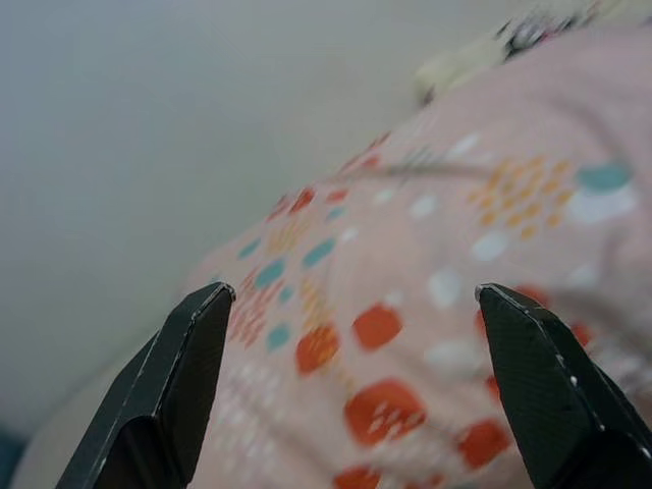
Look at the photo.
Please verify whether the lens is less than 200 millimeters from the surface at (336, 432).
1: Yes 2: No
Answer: 2
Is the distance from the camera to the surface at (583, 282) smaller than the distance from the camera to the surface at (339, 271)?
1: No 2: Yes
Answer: 2
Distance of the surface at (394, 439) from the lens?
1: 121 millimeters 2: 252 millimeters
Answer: 2
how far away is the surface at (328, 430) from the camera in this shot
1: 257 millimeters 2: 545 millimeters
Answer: 1
